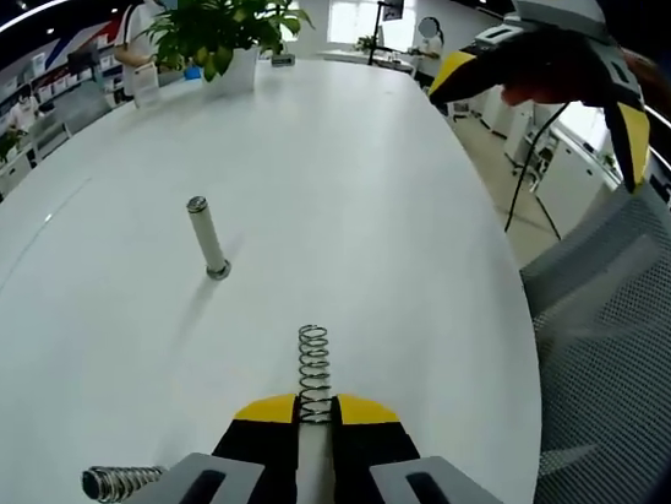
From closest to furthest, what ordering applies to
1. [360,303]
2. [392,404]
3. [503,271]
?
[392,404], [360,303], [503,271]

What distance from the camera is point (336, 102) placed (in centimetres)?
48.6

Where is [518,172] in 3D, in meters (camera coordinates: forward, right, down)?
(2.497, 2.243, -1.031)

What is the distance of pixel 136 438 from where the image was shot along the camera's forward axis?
0.080 m

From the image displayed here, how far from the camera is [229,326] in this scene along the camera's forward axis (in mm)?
137

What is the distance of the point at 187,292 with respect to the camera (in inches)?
5.87

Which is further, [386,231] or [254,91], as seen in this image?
[254,91]

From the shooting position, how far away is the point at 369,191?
245 mm

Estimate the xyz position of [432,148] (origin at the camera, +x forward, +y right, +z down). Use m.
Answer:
(0.356, 0.149, -0.159)

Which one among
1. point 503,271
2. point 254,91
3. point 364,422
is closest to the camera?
point 364,422

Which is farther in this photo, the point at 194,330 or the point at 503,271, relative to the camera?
the point at 503,271

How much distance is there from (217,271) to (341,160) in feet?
0.635

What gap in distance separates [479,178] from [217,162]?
1.117ft

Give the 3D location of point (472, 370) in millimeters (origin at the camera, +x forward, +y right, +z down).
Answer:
(132, 86, 71)

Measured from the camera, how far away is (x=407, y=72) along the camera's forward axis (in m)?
2.383

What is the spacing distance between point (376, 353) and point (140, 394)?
140 millimetres

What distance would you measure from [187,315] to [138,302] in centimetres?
4.4

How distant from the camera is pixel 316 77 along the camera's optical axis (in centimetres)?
74.2

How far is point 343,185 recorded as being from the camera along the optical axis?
0.812 feet

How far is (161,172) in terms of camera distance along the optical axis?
0.254 m

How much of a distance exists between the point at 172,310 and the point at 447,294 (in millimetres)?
186

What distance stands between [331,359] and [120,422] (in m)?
0.132

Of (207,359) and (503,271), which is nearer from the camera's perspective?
(207,359)
